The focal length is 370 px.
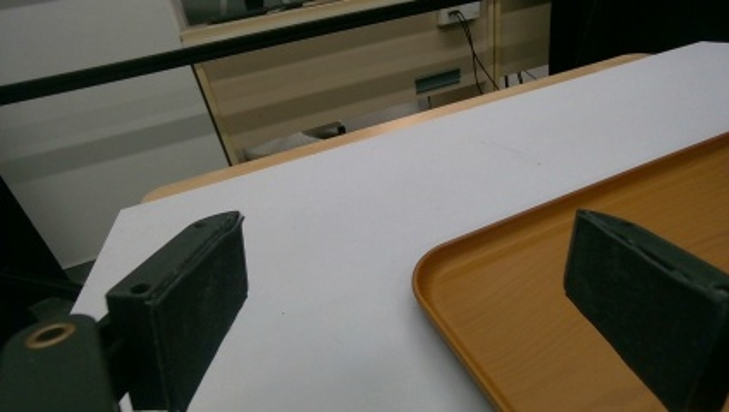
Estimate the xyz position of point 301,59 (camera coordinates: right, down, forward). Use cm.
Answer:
(-22.1, -51.2, 129.6)

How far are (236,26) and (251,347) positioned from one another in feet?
4.136

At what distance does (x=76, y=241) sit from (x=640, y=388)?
5.198 feet

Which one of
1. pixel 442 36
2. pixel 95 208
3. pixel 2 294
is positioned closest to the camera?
pixel 2 294

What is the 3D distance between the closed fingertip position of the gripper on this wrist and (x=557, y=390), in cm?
10.0

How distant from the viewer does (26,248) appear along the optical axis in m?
1.003

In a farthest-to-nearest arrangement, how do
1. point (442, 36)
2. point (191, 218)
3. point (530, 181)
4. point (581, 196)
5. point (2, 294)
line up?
1. point (442, 36)
2. point (2, 294)
3. point (191, 218)
4. point (530, 181)
5. point (581, 196)

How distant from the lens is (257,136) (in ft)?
4.492

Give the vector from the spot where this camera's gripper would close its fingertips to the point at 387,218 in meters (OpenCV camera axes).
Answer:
(0.007, 0.002, 0.166)

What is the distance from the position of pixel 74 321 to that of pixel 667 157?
0.336 metres

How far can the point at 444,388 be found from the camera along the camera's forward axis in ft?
0.519

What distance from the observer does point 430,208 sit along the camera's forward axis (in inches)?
11.12

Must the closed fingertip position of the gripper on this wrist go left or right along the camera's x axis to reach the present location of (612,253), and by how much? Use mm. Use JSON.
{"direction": "right", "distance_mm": 45}

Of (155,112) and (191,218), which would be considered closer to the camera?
(191,218)

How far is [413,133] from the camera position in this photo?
1.383 feet

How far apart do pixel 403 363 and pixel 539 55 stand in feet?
5.768

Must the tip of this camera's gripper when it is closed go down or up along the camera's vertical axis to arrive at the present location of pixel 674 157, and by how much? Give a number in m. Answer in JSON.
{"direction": "up", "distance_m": 0.042}

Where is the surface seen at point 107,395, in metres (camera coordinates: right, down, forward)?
(-0.032, 0.023, 0.046)

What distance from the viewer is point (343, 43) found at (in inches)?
51.87

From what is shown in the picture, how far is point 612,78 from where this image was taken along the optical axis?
471mm

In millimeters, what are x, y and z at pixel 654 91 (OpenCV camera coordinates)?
(320, -127, 409)

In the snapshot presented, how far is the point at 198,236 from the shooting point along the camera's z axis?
0.081m

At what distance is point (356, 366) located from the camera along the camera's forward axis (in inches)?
6.87

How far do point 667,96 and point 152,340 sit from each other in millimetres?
502

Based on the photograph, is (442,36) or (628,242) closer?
(628,242)

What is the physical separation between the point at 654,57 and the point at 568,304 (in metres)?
0.522

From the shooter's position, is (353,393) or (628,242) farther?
(353,393)
